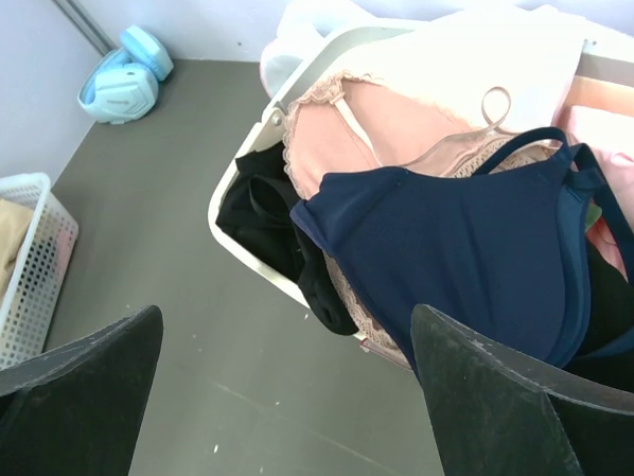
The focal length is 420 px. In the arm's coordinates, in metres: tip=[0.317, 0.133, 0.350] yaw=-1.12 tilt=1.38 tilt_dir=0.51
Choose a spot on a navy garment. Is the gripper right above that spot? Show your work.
Navy garment: pixel (467, 244)
Spot straight below the gripper: (391, 422)
Offset right in the image: about 0.079 m
Offset up in the image: about 0.074 m
Image right, in the arm's axes = (cos(yaw), sin(yaw)) = (cos(-1.12), sin(-1.12)) = (0.436, -0.900)
Image up, in the arm's axes = (-sin(yaw), cos(yaw)) = (0.900, 0.436)
Move = offset right * image right + offset up * image up = 0.079 * (0.436, -0.900) + 0.074 * (0.900, 0.436) = (0.101, -0.039) m
Goal = tip + move = (0.317, 0.133) + (0.101, -0.039) = (0.418, 0.094) m
Length of the move = sqrt(0.101^2 + (-0.039)^2) = 0.108 m
Lined up (within 0.02 m)? 0.108 >= 0.02, so no
